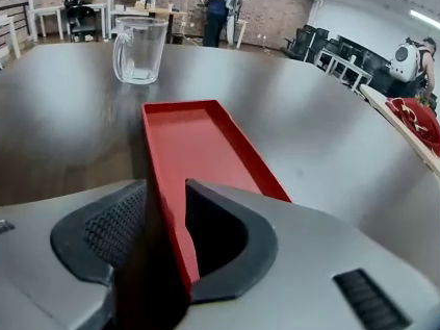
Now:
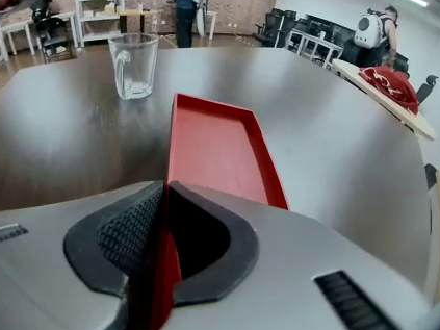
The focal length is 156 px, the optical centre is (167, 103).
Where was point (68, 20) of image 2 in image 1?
[98, 11]
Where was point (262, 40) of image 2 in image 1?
[290, 55]
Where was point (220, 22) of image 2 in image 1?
[249, 32]
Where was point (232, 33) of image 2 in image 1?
[260, 45]
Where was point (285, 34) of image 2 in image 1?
[314, 53]
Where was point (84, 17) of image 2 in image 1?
[115, 10]
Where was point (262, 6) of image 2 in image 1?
[294, 21]
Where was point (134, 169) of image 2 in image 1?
[112, 156]
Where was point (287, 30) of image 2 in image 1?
[317, 49]
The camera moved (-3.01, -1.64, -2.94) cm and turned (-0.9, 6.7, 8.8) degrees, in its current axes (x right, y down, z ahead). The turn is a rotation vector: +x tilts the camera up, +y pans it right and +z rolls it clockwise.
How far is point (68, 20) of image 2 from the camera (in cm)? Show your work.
Same point in image 1: (98, 11)
Lens distortion: too large to triangulate
Depth ≈ 319.6 cm
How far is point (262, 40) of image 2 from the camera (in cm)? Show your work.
Same point in image 1: (290, 55)
Lens distortion: too large to triangulate
Depth ≈ 291.6 cm
